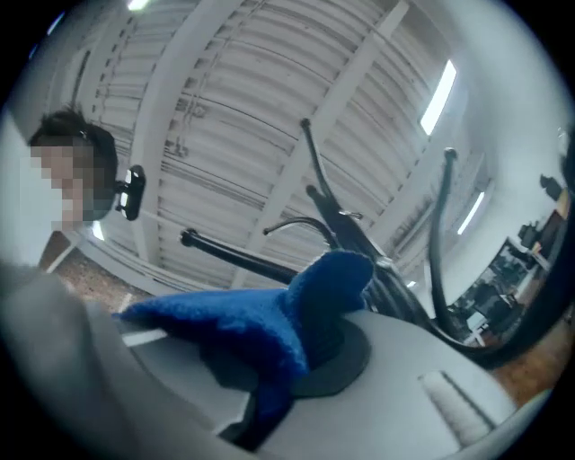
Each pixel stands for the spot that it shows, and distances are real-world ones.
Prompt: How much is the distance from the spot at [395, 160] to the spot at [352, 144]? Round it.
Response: About 77 cm.

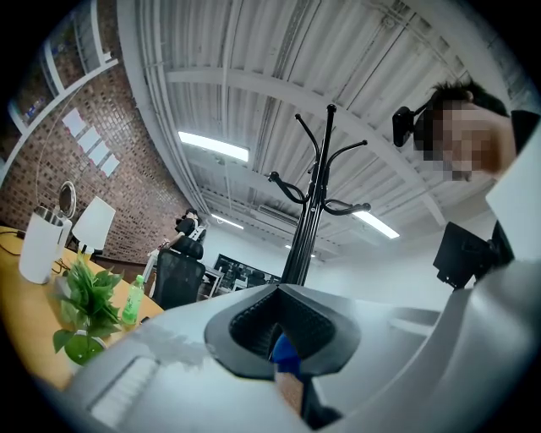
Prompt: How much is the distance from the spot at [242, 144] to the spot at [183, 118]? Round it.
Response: About 132 cm.

